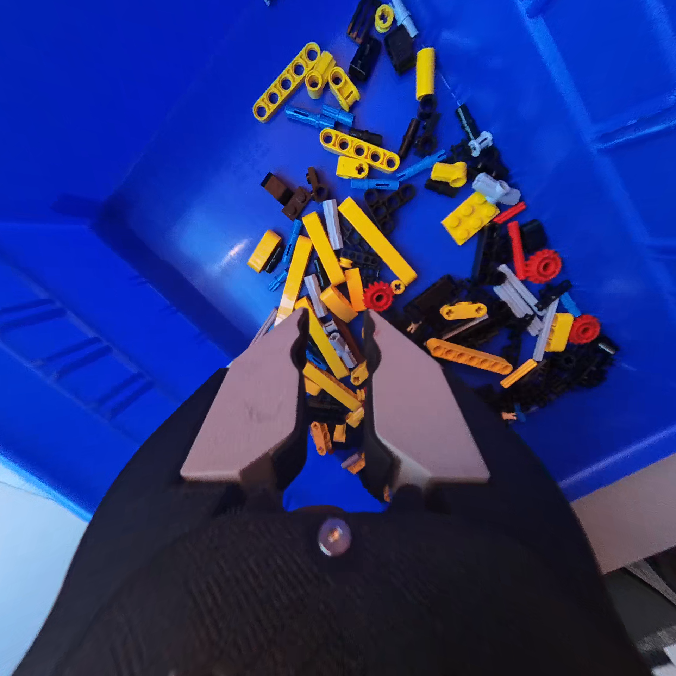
Q: Which one is less deep in the scene, the surface at (345, 279) or the surface at (377, 365)? Answer in JSON.
A: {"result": "surface at (377, 365)"}
Q: Which one is less deep in the scene, the surface at (452, 488) or the surface at (348, 52)? Answer in JSON.
A: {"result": "surface at (452, 488)"}
Q: Which one is less deep in the scene, the surface at (278, 332) or the surface at (163, 192)? Answer in JSON.
A: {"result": "surface at (278, 332)"}
